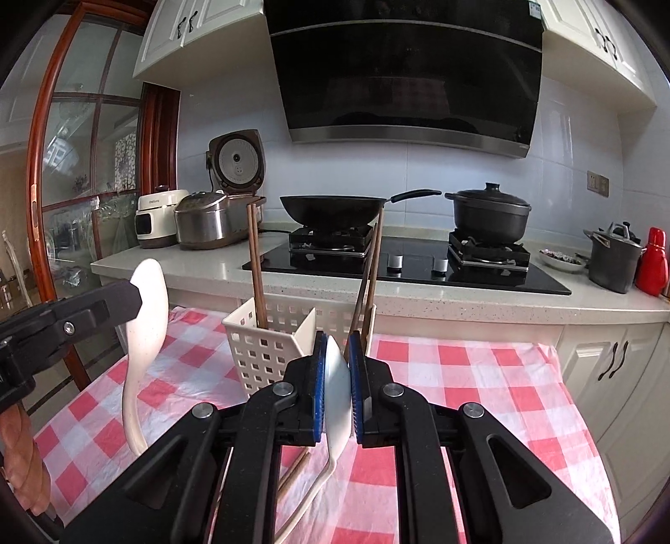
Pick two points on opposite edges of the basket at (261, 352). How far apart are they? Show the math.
Physical size ≈ 14.0 cm
Opposite edges: (232, 355), (345, 302)
Size in the image = √((345 − 232)² + (355 − 302)²) = 125 px
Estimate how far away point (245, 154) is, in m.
0.903
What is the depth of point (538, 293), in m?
0.431
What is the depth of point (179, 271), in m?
0.579
